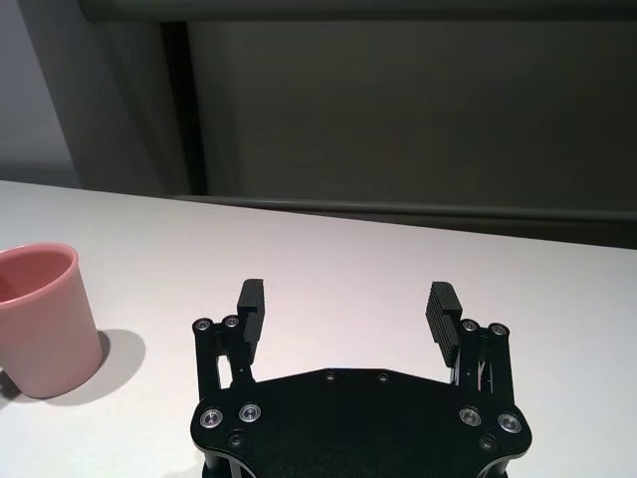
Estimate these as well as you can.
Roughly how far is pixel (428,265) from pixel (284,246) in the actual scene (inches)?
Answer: 6 inches
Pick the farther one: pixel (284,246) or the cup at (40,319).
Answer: Pixel (284,246)
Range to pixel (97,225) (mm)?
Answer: 465 millimetres
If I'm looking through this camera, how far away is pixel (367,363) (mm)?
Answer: 284 millimetres
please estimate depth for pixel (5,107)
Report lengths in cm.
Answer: 57 centimetres
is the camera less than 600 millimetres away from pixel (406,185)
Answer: No
